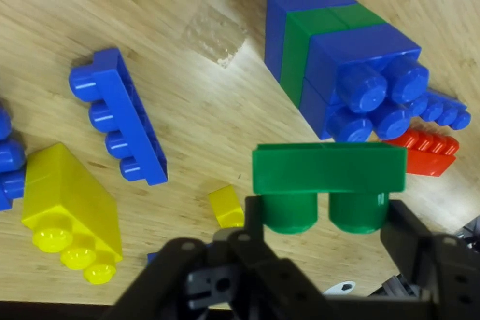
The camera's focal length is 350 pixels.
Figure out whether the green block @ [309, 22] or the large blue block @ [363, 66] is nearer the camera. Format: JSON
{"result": "large blue block"}

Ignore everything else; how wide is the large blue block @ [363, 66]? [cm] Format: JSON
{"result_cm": 7.1}

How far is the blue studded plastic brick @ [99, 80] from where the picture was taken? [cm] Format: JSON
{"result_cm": 25.2}

